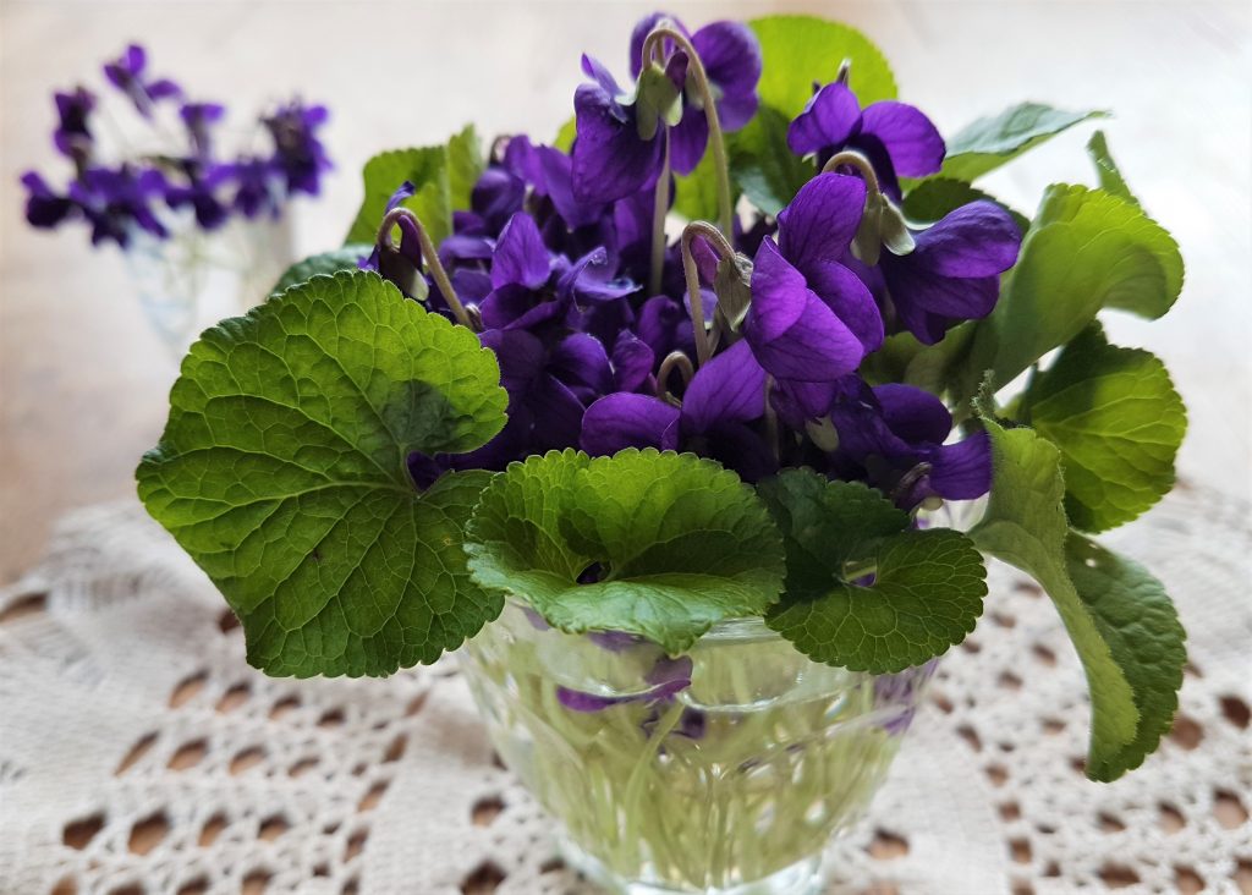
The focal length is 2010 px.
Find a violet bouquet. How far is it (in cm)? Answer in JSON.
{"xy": [693, 413], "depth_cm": 24.3}
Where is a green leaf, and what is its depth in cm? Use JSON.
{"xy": [328, 475], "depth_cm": 24.7}
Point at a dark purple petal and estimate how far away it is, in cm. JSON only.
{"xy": [795, 324], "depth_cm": 22.7}
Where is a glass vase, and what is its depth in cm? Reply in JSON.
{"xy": [206, 273], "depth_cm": 47.5}
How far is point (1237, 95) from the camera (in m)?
0.59
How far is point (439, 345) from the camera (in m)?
0.24
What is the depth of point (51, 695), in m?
0.37
